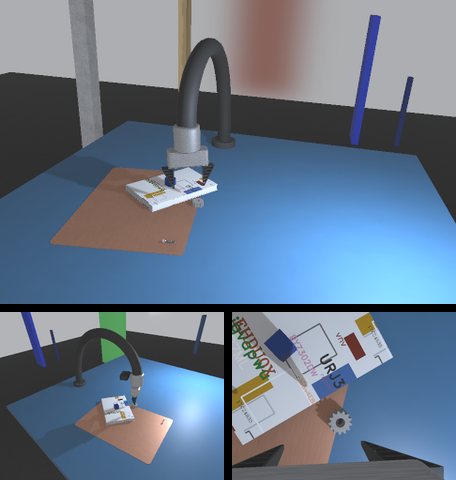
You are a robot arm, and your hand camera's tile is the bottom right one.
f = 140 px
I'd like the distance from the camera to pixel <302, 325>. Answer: 16.1cm
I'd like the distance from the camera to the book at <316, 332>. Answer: 16.5cm
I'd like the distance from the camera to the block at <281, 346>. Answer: 13.7cm
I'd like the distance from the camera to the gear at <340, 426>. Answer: 19.1cm
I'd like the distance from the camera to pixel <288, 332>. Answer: 15.8cm
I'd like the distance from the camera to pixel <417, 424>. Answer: 22.6cm
